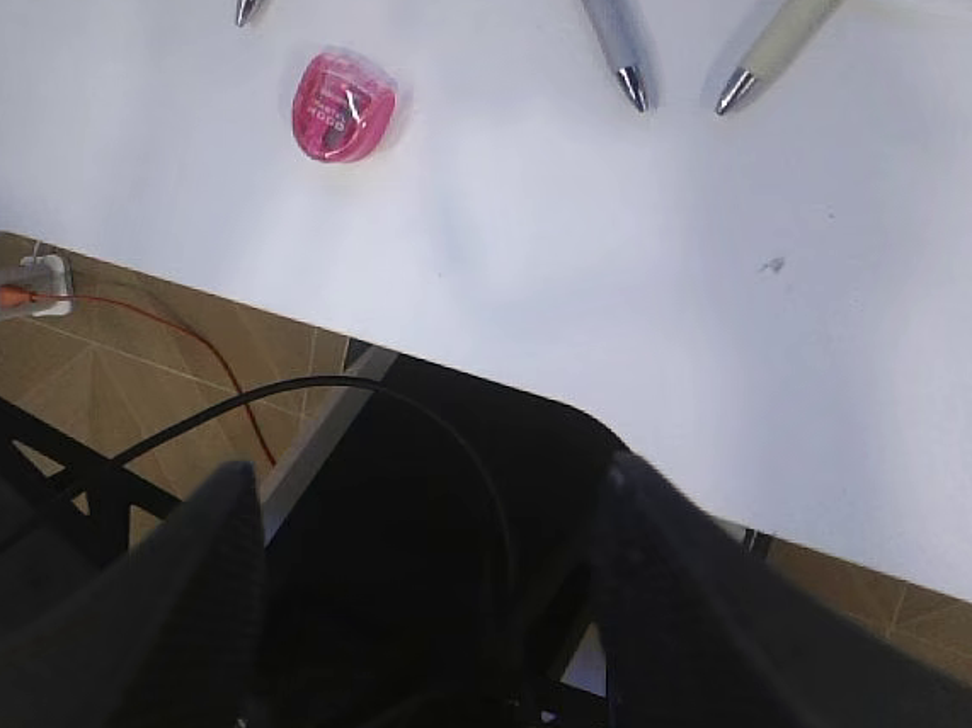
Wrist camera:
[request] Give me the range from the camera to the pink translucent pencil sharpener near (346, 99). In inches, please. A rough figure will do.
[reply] 13
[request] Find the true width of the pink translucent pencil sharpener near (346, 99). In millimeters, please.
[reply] 39
